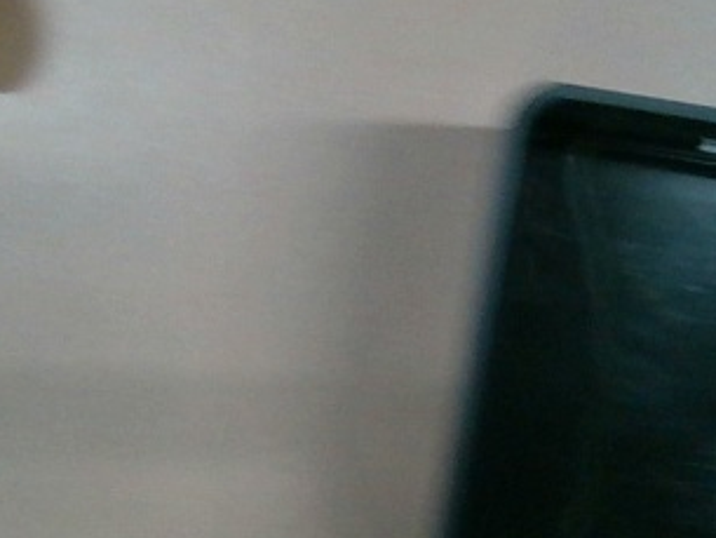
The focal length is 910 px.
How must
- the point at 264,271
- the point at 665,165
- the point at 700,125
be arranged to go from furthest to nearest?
the point at 264,271 > the point at 665,165 > the point at 700,125

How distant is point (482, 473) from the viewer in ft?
1.165

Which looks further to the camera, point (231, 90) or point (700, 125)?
point (231, 90)

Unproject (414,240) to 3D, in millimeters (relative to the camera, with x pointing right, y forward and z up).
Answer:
(22, 347, 11)

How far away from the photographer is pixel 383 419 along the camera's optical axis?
0.358 m

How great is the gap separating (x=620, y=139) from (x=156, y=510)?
0.233 m

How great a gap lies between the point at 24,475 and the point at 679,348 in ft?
0.877

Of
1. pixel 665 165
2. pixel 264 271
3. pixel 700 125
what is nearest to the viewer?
pixel 700 125

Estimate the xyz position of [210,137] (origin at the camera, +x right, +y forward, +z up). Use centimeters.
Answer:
(-5.6, 34.9, 5.0)

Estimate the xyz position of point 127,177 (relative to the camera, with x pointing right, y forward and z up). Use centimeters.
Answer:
(-8.8, 35.5, 3.5)

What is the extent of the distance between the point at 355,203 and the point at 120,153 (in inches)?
3.63

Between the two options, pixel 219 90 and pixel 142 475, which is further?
pixel 142 475

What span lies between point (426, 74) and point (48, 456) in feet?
0.707

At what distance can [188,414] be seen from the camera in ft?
1.201

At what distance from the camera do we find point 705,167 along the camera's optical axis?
33.0 cm

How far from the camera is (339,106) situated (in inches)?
13.48

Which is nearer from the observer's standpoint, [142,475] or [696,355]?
[696,355]

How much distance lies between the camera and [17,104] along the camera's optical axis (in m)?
0.355

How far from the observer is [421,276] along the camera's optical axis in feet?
1.143

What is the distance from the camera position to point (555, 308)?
1.126 ft

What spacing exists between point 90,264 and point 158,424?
0.226 feet

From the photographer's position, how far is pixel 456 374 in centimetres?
35.2

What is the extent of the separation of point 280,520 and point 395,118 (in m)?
0.167
